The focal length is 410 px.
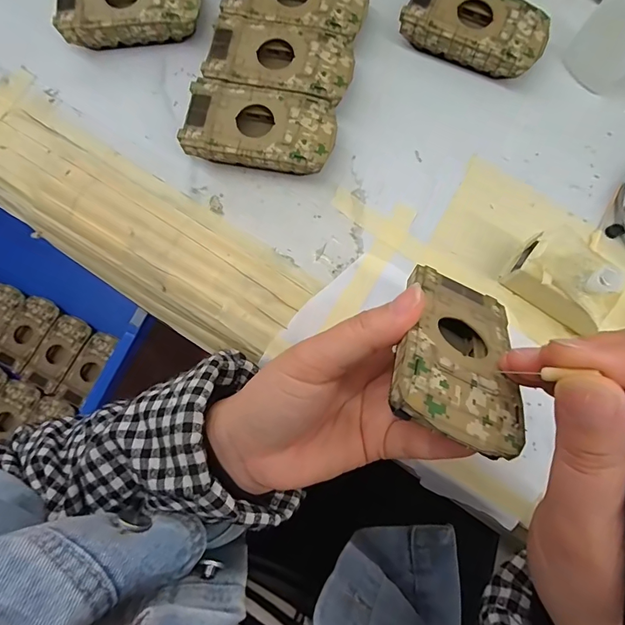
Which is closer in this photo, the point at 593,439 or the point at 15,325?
the point at 593,439

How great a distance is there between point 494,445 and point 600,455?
3.1cm

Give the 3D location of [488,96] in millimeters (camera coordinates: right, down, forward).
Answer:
(128, -156, 295)

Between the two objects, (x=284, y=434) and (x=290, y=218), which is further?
(x=290, y=218)

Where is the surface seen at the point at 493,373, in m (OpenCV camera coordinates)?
(0.073, 0.024, 0.162)

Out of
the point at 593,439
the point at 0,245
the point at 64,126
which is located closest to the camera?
the point at 593,439

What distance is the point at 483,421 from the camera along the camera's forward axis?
142 millimetres

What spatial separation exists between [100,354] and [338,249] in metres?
0.419

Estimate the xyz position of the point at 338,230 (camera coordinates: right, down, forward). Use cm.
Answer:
(1.8, -5.6, 28.2)

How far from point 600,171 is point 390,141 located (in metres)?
0.148

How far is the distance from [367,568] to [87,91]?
1.323ft

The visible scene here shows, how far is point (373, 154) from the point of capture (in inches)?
11.48

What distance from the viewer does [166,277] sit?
0.276m

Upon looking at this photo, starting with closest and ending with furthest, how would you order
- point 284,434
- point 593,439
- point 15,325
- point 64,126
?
point 593,439 → point 284,434 → point 64,126 → point 15,325

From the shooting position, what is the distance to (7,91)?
310 mm

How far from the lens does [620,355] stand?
0.113 m

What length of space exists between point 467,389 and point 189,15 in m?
0.311

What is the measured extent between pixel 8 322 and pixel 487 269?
23.45 inches

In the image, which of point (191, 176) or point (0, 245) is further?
point (0, 245)

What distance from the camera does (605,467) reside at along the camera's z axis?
11.7 cm

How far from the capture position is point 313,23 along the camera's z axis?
0.285m

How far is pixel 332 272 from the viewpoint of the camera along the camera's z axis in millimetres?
276

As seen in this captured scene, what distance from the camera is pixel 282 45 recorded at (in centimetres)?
29.0
